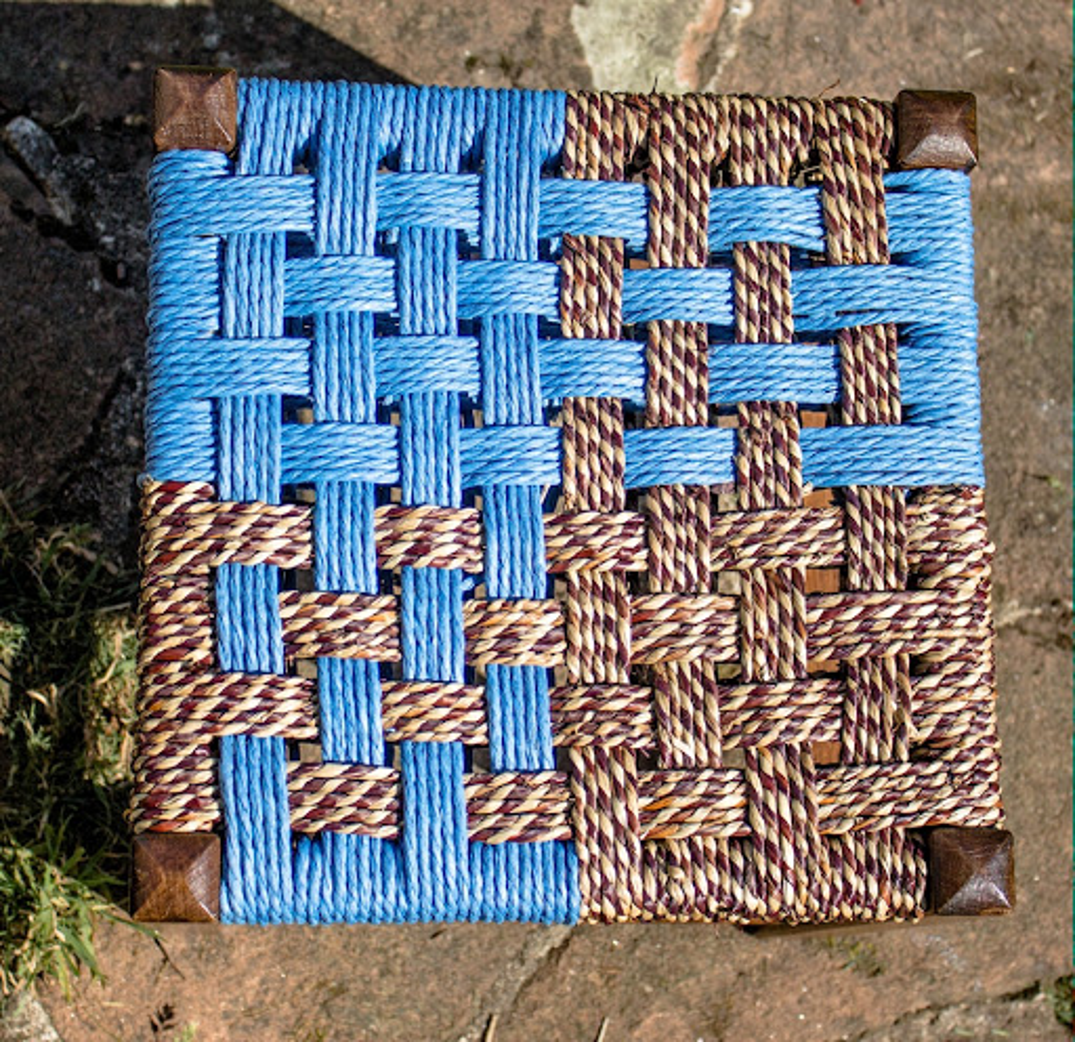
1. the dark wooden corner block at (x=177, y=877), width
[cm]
3.6
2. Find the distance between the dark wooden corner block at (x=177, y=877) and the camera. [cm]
75.9
